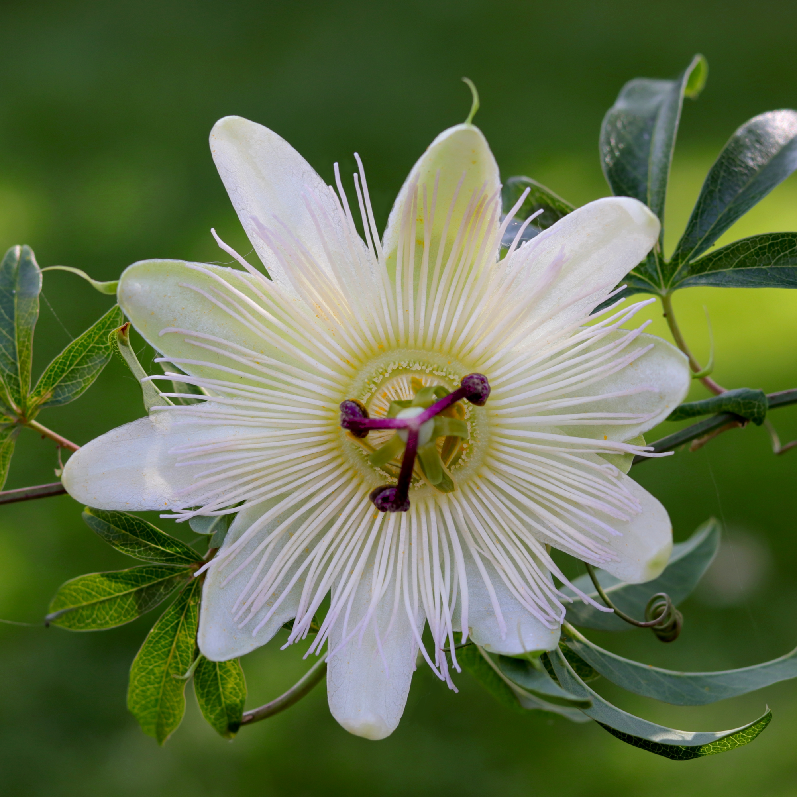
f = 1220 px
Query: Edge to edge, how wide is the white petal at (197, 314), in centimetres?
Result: 1.5 centimetres
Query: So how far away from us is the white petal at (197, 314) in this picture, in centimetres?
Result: 16.8 centimetres
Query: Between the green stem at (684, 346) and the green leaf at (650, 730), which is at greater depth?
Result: the green stem
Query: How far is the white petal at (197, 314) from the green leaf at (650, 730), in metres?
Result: 0.084 metres
